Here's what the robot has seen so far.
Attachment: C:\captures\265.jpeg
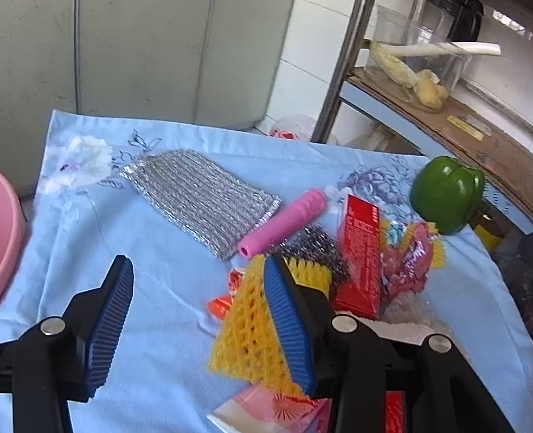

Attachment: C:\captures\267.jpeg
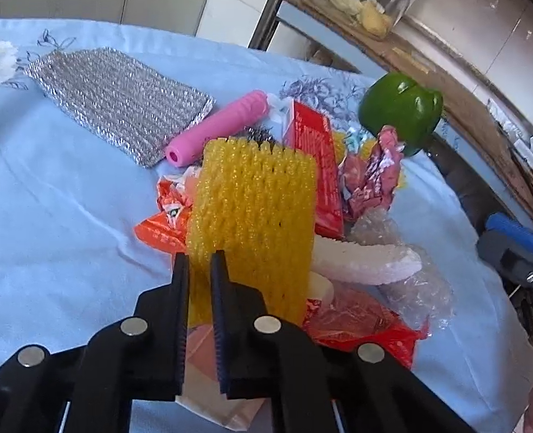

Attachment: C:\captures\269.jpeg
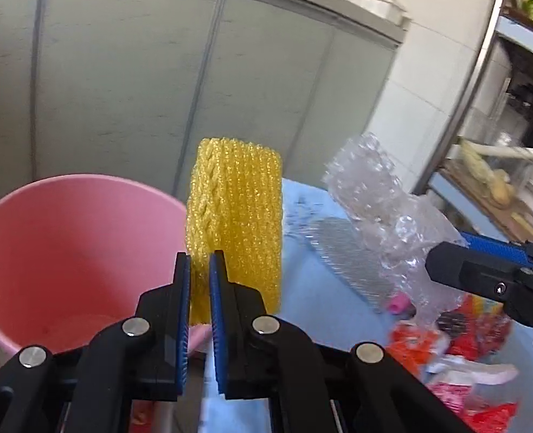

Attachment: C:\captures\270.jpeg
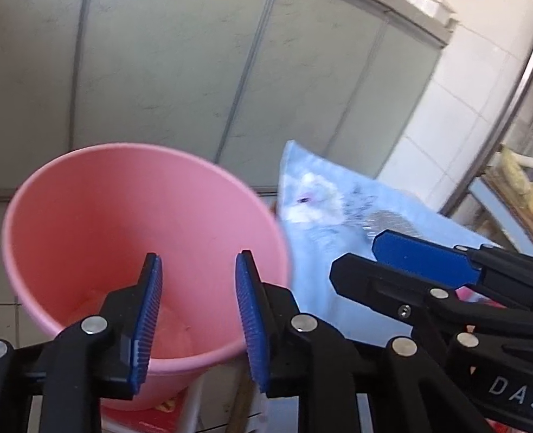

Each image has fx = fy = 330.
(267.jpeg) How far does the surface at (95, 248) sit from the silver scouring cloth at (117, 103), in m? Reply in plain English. approx 0.114 m
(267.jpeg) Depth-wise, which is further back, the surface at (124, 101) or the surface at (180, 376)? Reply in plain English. My answer is the surface at (124, 101).
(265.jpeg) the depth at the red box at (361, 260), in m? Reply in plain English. It's about 0.281 m away.
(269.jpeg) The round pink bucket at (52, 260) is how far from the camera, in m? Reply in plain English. Depth: 0.320 m.
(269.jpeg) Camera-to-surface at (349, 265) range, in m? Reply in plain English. Maybe 0.360 m.
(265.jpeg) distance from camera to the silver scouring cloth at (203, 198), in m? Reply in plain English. The silver scouring cloth at (203, 198) sits about 0.303 m away.
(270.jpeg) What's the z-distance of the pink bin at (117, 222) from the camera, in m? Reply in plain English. The camera is 0.340 m from the pink bin at (117, 222).
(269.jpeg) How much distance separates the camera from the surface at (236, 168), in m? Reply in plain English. It's 0.138 m away.
